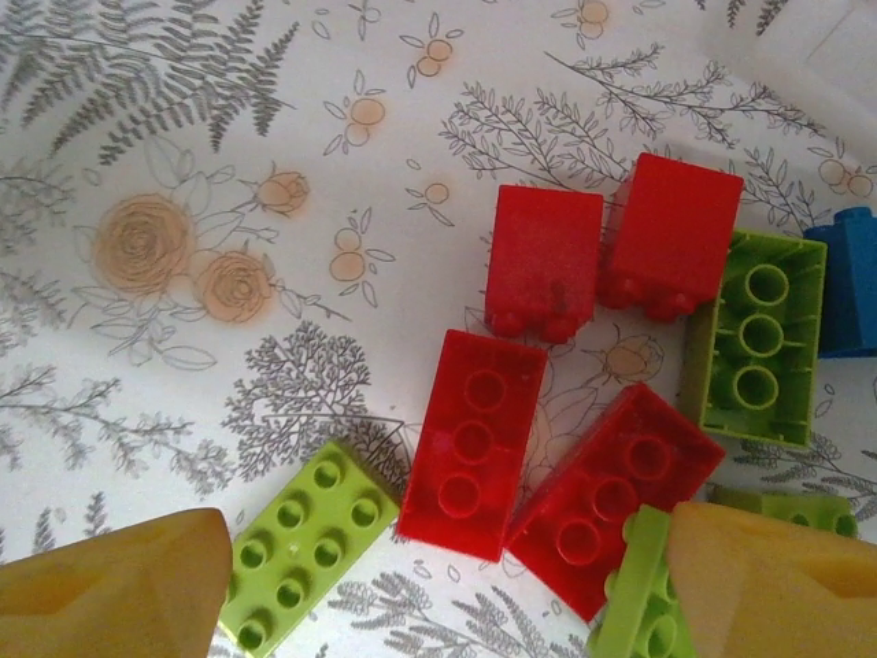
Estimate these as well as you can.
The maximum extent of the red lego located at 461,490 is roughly 6 cm.
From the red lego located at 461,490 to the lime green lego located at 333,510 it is 4 cm.
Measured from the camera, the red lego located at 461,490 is 16 cm away.
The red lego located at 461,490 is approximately 3 cm in width.
